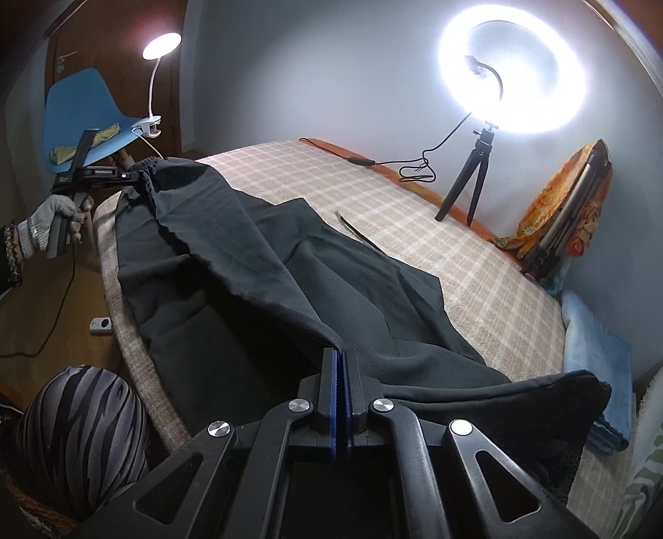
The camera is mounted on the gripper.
the spot at pixel column 286, row 182 depth (from camera) ... 44.5 cm
tripod position in the image ... column 484, row 146
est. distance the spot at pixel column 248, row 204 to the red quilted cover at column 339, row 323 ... no red quilted cover in this image
checked cover (x, y) ... column 435, row 249
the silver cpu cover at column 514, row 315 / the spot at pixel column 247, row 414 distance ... no silver cpu cover visible
